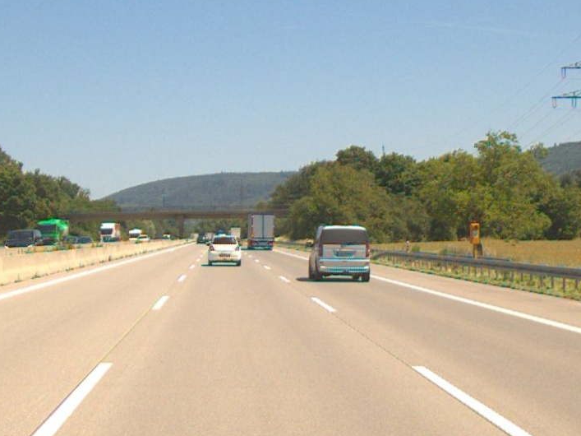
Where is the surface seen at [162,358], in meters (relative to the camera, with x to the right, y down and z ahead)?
(-1.60, 1.66, 16.41)

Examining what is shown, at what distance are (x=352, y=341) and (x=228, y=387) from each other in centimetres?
615

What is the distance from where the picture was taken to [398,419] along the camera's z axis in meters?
11.1

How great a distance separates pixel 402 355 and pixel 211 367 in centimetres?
287

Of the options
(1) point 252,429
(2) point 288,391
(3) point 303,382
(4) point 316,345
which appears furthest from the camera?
(4) point 316,345

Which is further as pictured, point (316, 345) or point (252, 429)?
point (316, 345)

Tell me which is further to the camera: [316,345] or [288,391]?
[316,345]

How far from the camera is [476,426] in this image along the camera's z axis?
423 inches

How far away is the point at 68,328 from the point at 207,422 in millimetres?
10985

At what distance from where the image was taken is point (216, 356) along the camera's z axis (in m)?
16.8

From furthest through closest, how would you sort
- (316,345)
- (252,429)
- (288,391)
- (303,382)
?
(316,345), (303,382), (288,391), (252,429)

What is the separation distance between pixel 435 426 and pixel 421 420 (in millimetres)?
338

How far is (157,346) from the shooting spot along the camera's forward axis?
59.2ft

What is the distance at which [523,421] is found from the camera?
1112cm

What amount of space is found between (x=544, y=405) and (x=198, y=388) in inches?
135

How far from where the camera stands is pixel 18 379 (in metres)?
14.0

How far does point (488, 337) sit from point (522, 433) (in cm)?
998

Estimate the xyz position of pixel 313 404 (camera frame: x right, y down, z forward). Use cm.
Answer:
(21, 162, 1210)

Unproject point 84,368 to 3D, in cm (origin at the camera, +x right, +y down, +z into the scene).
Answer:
(-235, 163, 1503)

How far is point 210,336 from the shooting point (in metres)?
20.0

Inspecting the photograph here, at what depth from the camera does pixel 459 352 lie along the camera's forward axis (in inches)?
698

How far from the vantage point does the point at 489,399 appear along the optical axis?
12673mm
